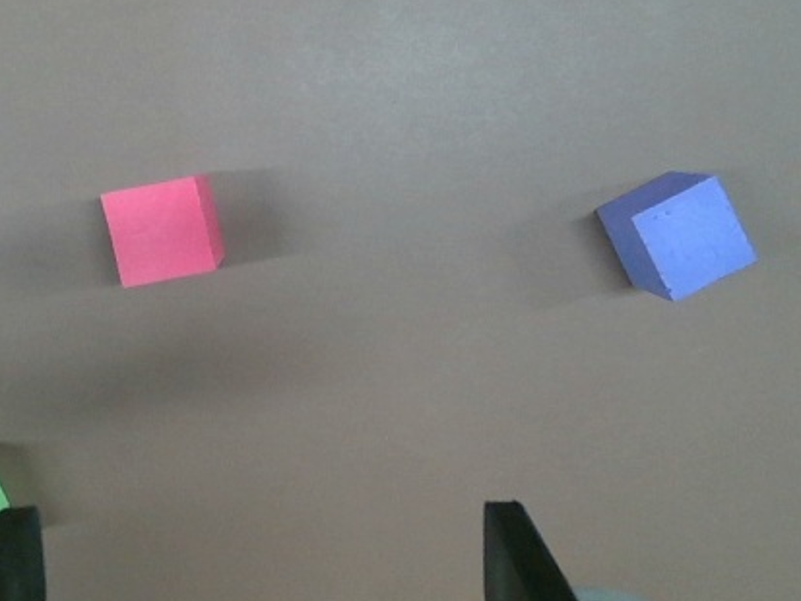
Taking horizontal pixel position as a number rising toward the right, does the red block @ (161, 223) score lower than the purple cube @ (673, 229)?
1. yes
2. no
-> 1. yes
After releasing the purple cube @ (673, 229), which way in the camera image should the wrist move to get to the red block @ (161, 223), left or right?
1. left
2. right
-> 1. left
